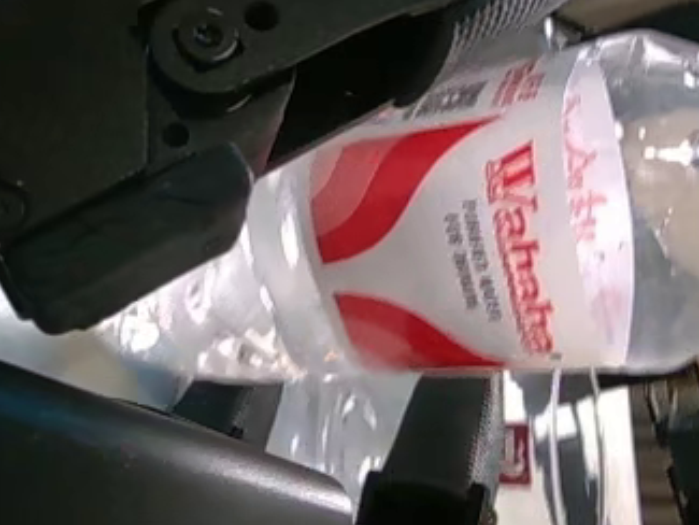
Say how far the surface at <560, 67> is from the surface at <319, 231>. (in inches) 2.0 inches.
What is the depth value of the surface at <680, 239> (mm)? 140 millimetres.
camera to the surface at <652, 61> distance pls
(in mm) 146 millimetres.
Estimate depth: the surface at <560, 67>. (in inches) 5.8 inches.
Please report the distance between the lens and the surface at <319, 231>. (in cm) 15.7 centimetres.
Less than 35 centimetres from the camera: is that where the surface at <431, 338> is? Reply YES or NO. YES.
